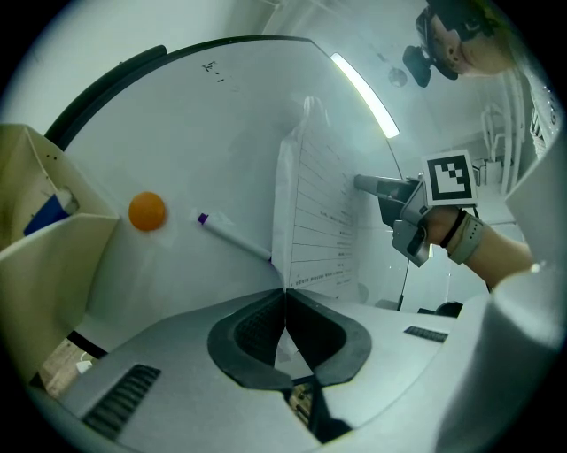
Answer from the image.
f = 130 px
The spot at [267, 149] or the marker near [232, 235], farther from camera?
The spot at [267, 149], it's more distant.

The spot at [194, 241] or the spot at [333, 222], farther from camera?
The spot at [333, 222], it's more distant.

The spot at [358, 111] or the spot at [170, 214], farther from camera?
The spot at [358, 111], it's more distant.

